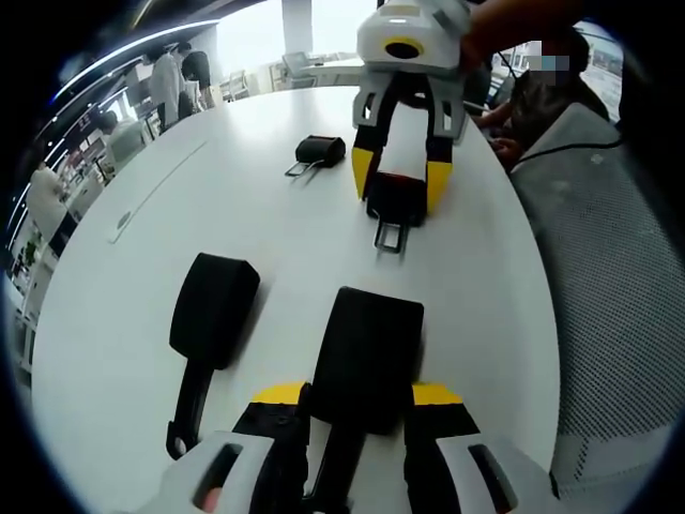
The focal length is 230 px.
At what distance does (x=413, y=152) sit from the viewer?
0.854ft

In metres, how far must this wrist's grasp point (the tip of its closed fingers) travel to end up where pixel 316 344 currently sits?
0.036

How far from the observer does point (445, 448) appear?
52 mm

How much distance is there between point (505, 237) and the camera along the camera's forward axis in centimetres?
18.2

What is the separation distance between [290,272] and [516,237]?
0.213 metres

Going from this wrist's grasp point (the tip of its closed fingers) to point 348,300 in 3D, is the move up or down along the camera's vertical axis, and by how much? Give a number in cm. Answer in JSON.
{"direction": "up", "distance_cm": 4.5}

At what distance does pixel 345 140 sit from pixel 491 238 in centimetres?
22.9

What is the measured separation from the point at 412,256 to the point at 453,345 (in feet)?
0.239

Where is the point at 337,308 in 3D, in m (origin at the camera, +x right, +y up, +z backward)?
(-0.008, -0.018, -0.120)

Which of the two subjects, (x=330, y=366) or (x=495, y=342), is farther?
(x=495, y=342)

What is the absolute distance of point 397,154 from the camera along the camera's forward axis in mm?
255

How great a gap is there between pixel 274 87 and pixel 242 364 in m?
4.574

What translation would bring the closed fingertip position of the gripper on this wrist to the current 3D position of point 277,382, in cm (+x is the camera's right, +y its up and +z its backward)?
(-4.9, -0.7, -0.5)

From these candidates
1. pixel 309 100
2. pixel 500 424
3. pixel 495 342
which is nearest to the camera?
pixel 500 424

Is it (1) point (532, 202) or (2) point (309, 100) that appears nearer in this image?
(1) point (532, 202)

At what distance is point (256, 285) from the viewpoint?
14.7 centimetres

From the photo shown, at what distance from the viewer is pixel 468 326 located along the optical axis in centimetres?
13.8

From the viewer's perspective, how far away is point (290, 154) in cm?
26.0

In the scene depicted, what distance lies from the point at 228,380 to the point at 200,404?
0.030 metres

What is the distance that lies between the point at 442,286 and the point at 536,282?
0.100 metres

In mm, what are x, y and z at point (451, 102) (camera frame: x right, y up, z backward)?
(81, 143, -135)

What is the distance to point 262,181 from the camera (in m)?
0.228

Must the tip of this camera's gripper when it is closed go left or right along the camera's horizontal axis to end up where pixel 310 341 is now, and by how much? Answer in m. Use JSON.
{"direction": "left", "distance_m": 0.030}

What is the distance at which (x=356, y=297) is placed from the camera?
0.121 metres

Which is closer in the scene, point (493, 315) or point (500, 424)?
point (500, 424)

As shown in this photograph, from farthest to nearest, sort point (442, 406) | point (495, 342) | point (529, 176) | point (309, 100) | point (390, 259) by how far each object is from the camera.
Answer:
point (309, 100) → point (529, 176) → point (390, 259) → point (495, 342) → point (442, 406)

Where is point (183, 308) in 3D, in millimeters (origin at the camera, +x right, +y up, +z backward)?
(-110, -22, -116)
